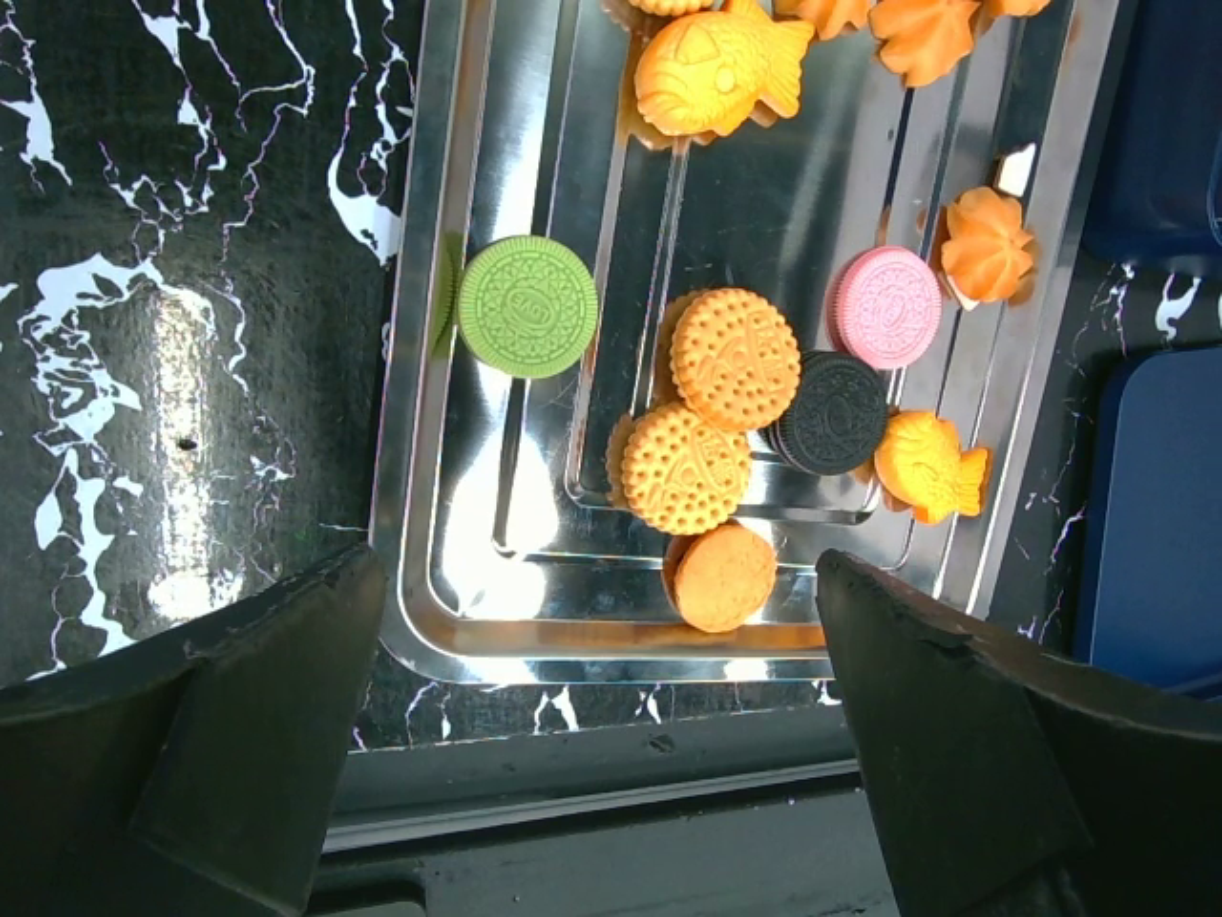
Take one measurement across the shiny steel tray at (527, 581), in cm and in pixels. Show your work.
Real size ≈ 20.2 cm
Endpoints: (744, 127), (744, 679)
Size in the image = 679 - 127 = 552 px
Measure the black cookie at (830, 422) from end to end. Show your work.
Real size ≈ 4.5 cm
Endpoints: (808, 471), (859, 360)
Size in the image = √((859 - 808)² + (471 - 360)²) = 122 px
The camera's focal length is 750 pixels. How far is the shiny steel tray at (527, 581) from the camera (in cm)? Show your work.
Distance from the camera = focal length × real size / size in the image = 750 × 20.2 / 552 = 27.4 cm
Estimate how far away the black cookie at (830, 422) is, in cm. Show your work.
Distance from the camera = focal length × real size / size in the image = 750 × 4.5 / 122 = 27.7 cm
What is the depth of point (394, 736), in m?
0.257
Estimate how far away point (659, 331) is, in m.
0.257
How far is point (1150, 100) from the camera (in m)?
0.278
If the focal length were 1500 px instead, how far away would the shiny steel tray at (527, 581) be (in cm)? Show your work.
Distance from the camera = focal length × real size / size in the image = 1500 × 20.2 / 552 = 54.9 cm
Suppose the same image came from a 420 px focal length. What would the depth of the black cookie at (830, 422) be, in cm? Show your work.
Distance from the camera = focal length × real size / size in the image = 420 × 4.5 / 122 = 15.5 cm
